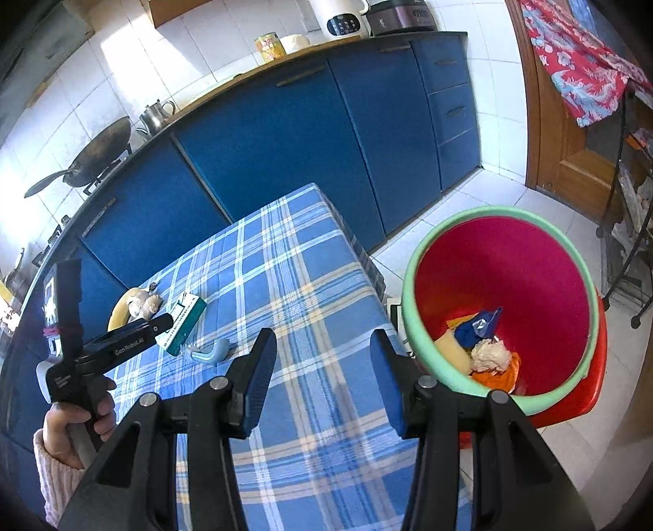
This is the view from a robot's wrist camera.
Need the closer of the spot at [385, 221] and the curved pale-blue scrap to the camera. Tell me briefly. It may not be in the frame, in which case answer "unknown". I'd say the curved pale-blue scrap.
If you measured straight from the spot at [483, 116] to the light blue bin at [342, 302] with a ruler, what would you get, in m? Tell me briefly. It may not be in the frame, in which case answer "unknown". unknown
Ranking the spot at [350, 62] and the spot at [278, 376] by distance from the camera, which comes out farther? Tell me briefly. The spot at [350, 62], it's more distant.
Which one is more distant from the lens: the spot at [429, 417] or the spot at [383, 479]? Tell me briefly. The spot at [383, 479] is more distant.
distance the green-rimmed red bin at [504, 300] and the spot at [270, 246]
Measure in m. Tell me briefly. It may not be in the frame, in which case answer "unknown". About 0.380 metres apart.
